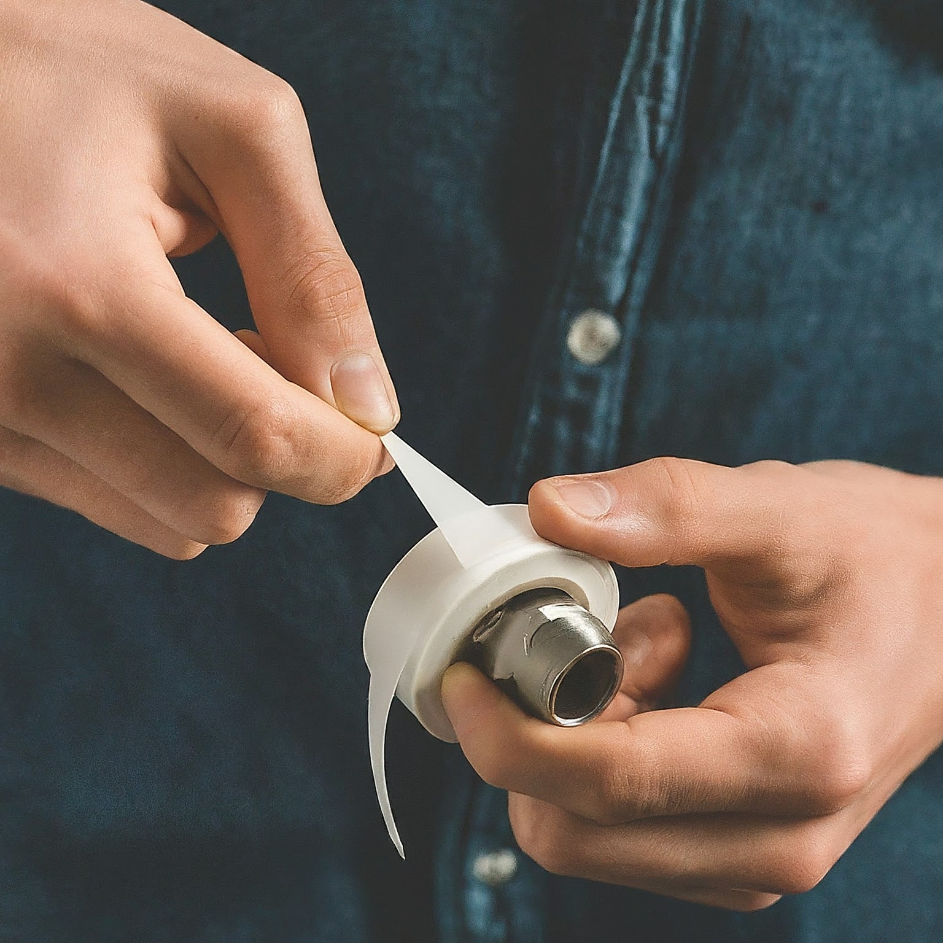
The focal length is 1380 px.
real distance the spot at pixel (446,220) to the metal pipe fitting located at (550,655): 5.6 inches
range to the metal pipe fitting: 10.0 inches
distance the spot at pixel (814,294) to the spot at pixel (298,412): 6.2 inches
